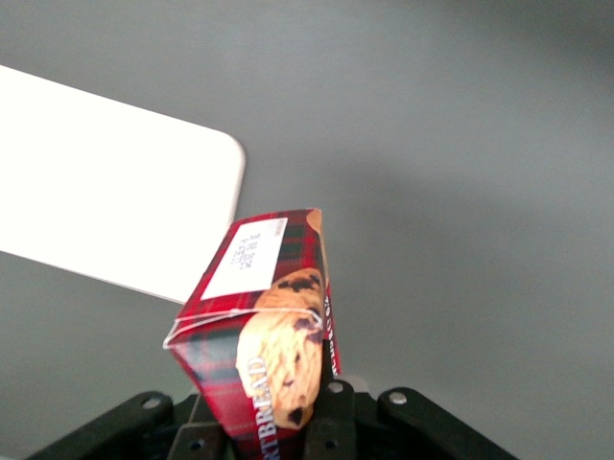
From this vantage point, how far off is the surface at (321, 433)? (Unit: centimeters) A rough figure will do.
Roughly 9 cm.

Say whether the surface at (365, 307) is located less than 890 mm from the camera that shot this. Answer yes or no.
Yes.

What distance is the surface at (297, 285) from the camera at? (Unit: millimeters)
Roughly 97 mm.

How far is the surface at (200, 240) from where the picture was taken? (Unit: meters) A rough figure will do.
Roughly 0.51 m.

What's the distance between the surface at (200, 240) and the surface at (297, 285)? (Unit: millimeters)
Roughly 434 mm.

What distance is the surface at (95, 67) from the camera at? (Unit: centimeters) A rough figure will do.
Roughly 43 cm.

